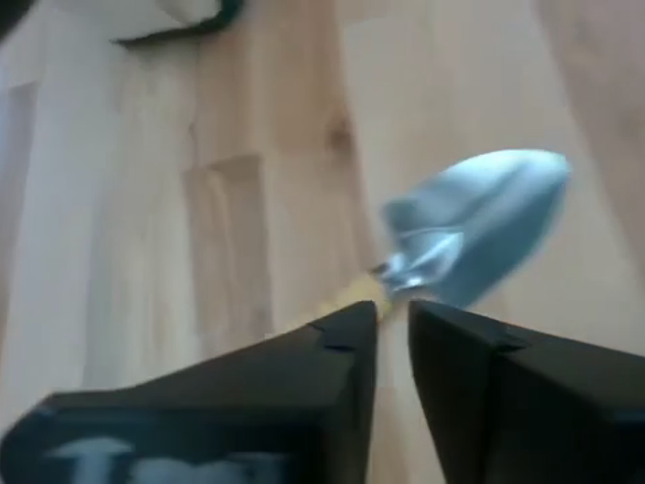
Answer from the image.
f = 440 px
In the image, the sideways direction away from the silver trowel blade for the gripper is left.
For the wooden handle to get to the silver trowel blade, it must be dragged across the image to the right.
